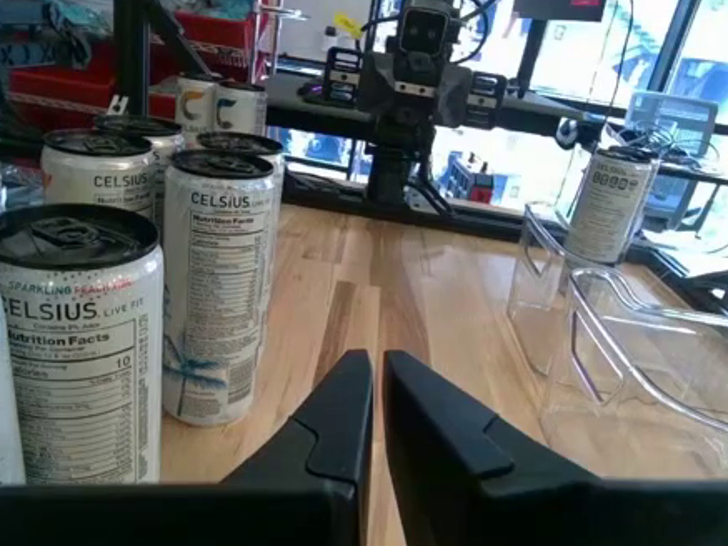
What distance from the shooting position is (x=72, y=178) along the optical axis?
10.24 inches

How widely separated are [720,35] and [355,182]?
136.59 inches

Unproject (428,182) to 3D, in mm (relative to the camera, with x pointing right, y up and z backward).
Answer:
(91, 129, -781)

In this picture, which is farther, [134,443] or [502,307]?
[502,307]

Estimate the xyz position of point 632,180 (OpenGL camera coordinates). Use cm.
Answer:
(25.9, 8.9, -53.8)

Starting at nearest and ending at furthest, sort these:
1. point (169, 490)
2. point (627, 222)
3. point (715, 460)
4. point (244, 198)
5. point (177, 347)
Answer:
point (169, 490) → point (244, 198) → point (177, 347) → point (715, 460) → point (627, 222)

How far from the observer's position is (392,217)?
29.55 inches

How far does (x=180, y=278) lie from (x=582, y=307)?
0.429 meters

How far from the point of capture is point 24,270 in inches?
5.98

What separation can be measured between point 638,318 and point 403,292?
0.830 feet

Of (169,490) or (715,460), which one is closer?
(169,490)

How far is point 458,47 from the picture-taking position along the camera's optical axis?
2.054 ft

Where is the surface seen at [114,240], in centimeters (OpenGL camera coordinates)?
(-8.4, 1.1, -17.6)

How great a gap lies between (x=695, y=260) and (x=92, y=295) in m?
0.775

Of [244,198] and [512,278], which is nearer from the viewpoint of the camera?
[244,198]

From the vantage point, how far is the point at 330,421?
7.2 cm

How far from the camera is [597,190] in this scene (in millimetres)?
559

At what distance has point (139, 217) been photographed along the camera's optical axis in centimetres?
19.2

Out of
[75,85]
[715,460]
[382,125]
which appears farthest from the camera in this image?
[75,85]

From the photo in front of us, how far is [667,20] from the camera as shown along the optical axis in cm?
333.1

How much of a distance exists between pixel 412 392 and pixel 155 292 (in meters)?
0.129

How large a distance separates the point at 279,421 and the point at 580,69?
3.596 metres

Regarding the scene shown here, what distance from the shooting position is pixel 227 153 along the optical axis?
0.292 meters
